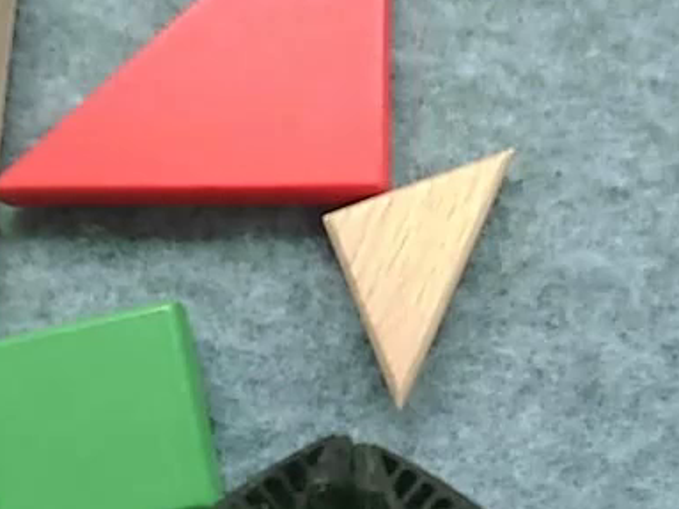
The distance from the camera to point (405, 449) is 134 millimetres.
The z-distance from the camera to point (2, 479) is 129 millimetres.
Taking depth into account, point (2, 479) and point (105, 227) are 45 millimetres apart.
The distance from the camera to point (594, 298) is 137 millimetres.
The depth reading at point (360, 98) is 138 millimetres.
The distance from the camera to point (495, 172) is 133 millimetres.
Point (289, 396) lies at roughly 138 millimetres from the camera.
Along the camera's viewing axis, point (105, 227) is 147 millimetres out.
